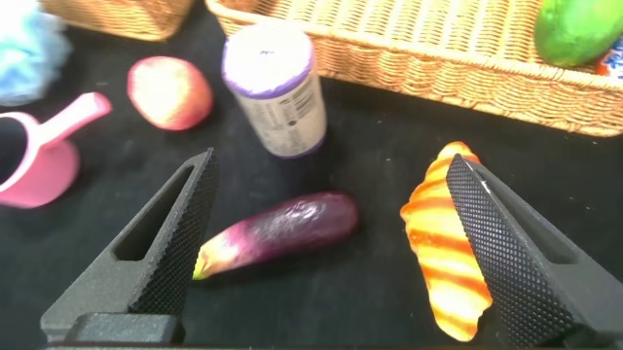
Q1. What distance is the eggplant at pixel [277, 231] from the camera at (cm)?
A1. Roughly 25.1 centimeters.

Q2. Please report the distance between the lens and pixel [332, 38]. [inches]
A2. Depth: 10.8 inches.

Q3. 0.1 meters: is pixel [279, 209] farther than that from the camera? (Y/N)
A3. Y

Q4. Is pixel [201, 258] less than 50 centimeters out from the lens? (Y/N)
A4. Y

